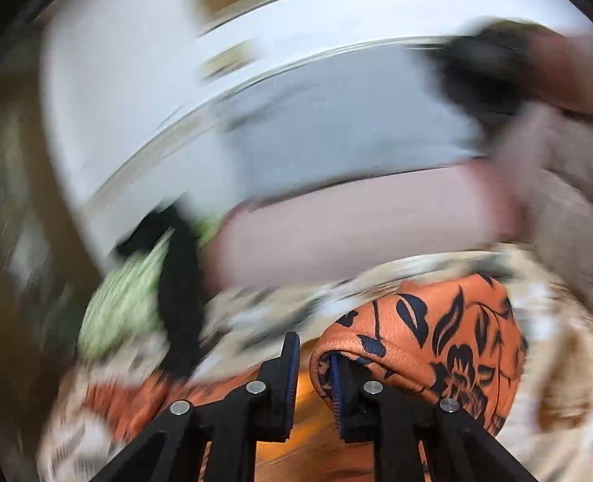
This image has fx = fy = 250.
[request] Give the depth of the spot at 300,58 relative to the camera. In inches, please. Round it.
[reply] 23
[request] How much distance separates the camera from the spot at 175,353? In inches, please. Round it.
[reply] 18
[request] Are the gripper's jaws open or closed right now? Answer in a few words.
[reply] Open, with a gap between them
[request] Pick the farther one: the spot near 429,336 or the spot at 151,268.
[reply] spot at 151,268
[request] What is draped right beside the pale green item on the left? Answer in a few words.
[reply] A black cloth
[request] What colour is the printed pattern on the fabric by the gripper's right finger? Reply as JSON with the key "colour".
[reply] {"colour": "black"}
